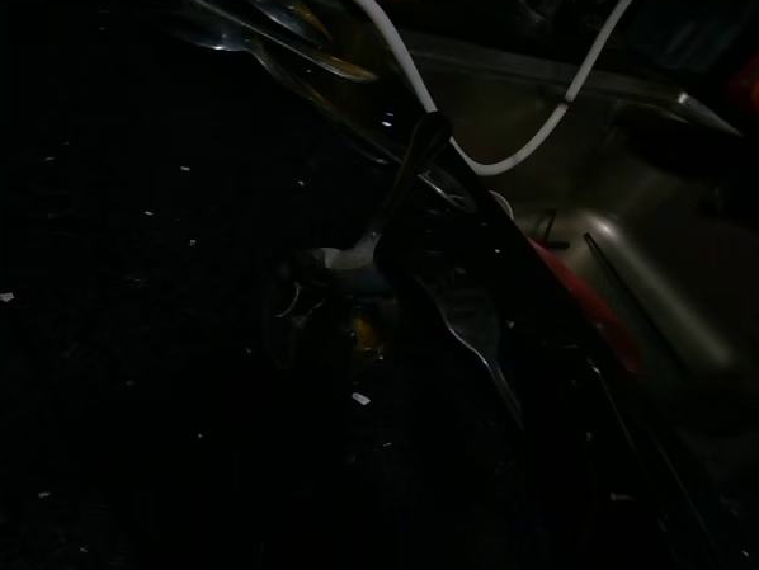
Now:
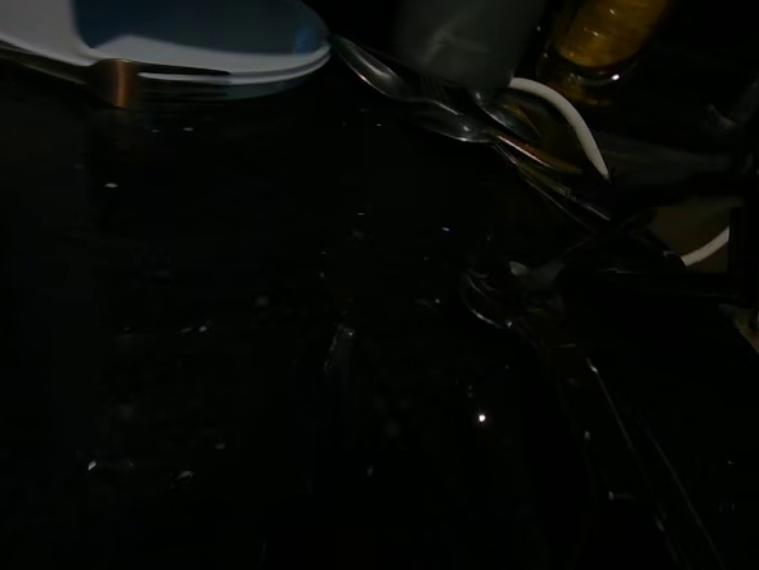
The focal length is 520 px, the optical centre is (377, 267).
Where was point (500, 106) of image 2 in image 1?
[283, 3]
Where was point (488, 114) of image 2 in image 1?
[264, 14]
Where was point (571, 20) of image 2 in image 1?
out of view
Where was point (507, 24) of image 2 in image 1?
out of view
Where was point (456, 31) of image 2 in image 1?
out of view
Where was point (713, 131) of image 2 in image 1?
[524, 27]
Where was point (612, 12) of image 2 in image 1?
out of view
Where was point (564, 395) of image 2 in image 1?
on the gripper
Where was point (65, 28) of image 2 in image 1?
out of view
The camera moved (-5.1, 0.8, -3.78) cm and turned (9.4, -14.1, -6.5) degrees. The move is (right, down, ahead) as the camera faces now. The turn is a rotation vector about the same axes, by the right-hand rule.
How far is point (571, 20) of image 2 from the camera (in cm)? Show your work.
In image 1: out of view, so can't triangulate
Estimated depth ≈ 43.7 cm
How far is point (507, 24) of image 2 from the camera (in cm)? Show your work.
In image 1: out of view, so can't triangulate
Estimated depth ≈ 36.0 cm
